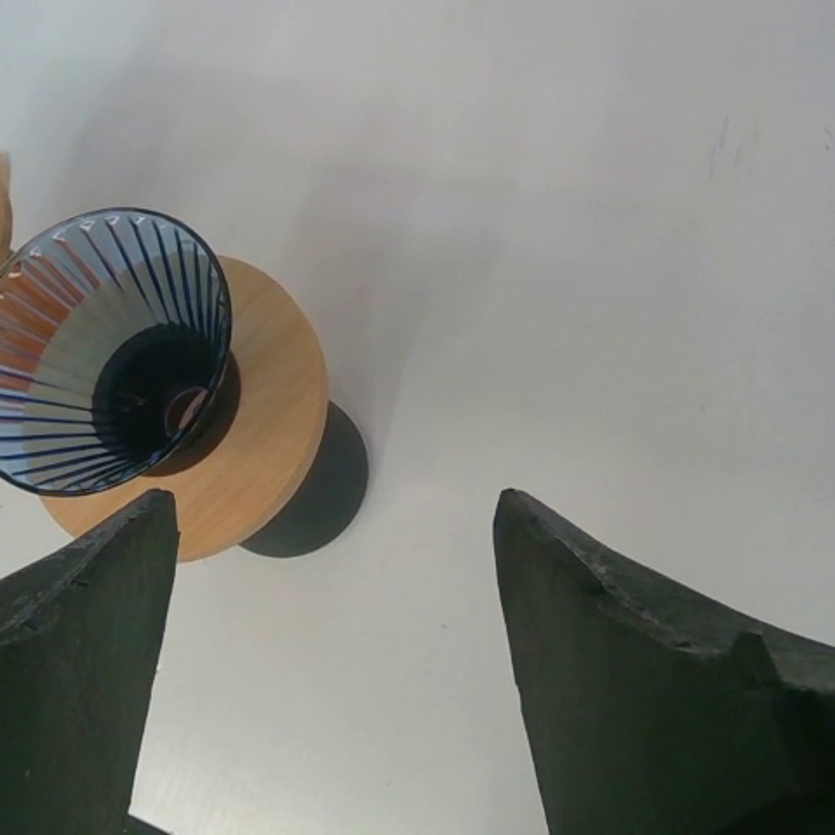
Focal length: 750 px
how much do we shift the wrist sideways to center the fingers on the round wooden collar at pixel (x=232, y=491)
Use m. left: 0.037
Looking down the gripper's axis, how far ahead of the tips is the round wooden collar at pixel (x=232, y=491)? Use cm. 6.3
